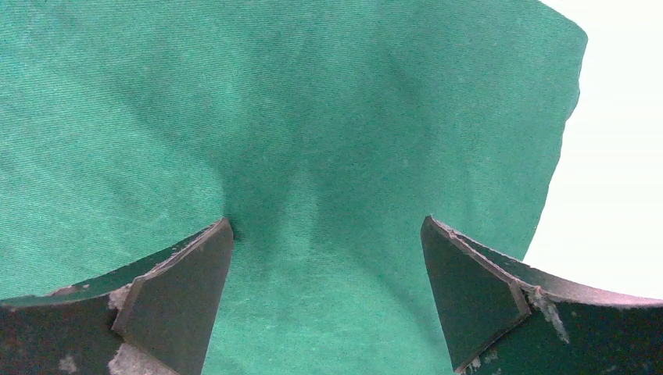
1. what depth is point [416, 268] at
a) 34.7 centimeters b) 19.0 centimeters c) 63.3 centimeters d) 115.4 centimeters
b) 19.0 centimeters
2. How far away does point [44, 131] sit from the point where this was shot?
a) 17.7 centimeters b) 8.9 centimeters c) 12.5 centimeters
c) 12.5 centimeters
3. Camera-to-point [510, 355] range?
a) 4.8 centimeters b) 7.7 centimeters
b) 7.7 centimeters
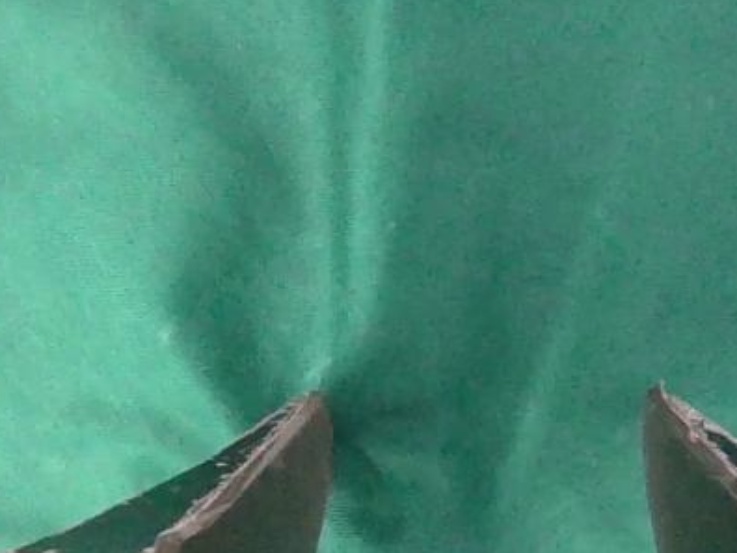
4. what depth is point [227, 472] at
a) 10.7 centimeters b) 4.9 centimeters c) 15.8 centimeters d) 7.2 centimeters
a) 10.7 centimeters
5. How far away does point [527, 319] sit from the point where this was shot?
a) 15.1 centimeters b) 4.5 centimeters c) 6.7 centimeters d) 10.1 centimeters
a) 15.1 centimeters
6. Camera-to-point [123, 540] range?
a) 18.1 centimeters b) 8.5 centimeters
b) 8.5 centimeters
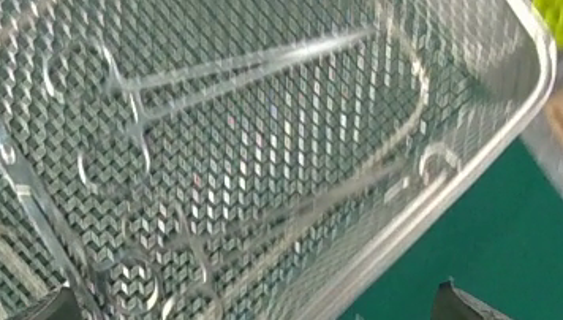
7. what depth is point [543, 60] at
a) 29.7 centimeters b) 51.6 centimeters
a) 29.7 centimeters
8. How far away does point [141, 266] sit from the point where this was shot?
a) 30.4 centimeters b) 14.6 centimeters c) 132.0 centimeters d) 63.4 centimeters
a) 30.4 centimeters
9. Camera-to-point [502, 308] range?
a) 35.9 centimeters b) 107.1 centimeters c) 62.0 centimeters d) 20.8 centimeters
a) 35.9 centimeters
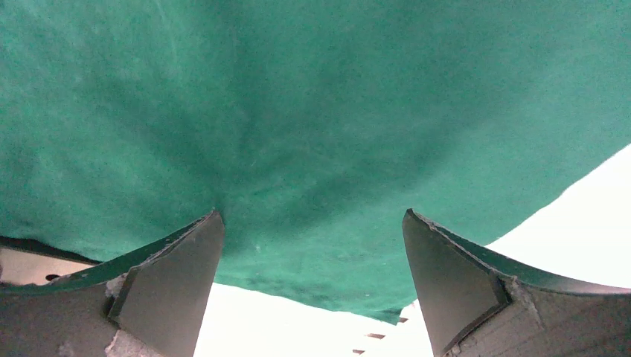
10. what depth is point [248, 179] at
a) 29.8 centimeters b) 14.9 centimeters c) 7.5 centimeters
b) 14.9 centimeters
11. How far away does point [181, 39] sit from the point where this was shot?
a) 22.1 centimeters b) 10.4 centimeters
b) 10.4 centimeters
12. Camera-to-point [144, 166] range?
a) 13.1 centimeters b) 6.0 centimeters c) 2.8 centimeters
a) 13.1 centimeters
